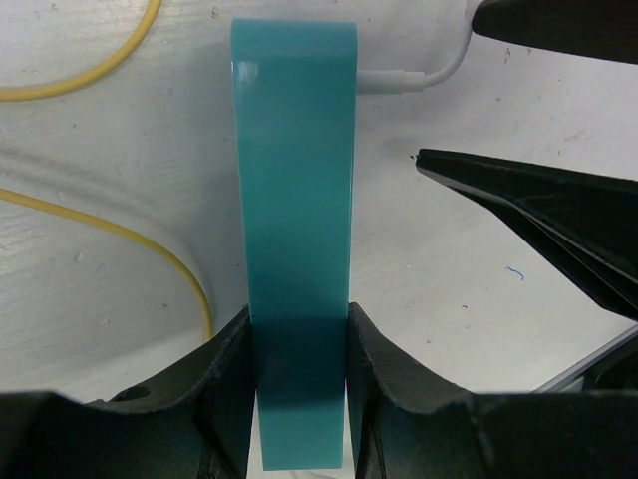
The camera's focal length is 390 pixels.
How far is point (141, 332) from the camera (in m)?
0.153
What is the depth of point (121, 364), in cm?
15.4
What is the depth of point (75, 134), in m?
0.121
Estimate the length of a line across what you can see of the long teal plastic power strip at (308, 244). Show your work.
Real size ~ 3.0 cm
Opposite edges: (245, 244), (349, 244)
Size in pixels = 349 - 245 = 104 px
